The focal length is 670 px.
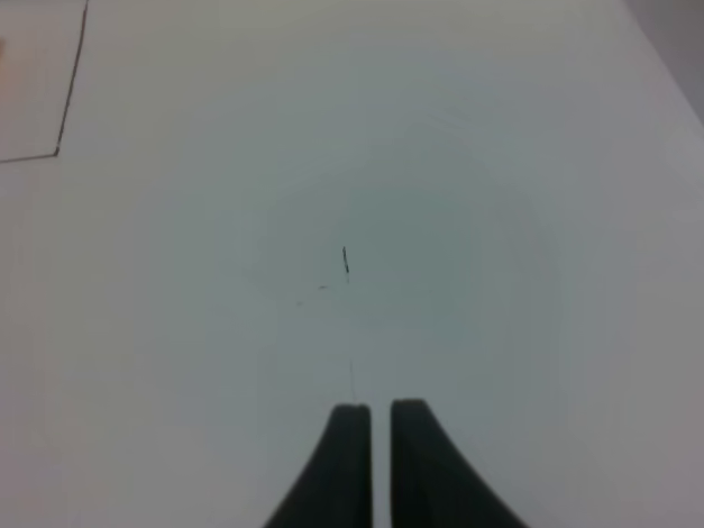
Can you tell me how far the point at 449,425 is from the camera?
1.195 feet

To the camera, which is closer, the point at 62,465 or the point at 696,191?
the point at 62,465

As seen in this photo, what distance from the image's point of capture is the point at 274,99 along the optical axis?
54.8 centimetres

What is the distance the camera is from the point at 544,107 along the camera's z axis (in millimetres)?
526

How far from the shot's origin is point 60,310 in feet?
1.40

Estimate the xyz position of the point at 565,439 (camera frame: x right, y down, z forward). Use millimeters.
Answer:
(111, 92, 356)

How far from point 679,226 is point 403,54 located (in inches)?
10.38

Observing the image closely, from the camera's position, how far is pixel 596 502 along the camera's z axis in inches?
13.22

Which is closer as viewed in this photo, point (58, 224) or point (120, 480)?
point (120, 480)

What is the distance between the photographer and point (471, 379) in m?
0.38

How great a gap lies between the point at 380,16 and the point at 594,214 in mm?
284

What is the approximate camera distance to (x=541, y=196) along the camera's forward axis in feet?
1.53

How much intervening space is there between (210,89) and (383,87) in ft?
0.47

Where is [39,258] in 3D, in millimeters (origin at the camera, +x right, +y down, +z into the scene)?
(-208, -3, 453)

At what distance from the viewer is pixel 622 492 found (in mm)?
338

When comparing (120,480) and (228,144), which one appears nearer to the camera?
(120,480)

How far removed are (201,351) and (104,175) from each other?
17.9cm

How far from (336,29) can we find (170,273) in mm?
290

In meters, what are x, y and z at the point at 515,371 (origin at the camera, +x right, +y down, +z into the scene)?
(0.092, 0.060, 0.383)

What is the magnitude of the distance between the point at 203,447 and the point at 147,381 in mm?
56

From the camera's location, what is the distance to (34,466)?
0.36 meters

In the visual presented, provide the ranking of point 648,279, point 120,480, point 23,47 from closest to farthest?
1. point 120,480
2. point 648,279
3. point 23,47

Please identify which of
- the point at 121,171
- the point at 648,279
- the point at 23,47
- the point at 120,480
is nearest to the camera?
the point at 120,480
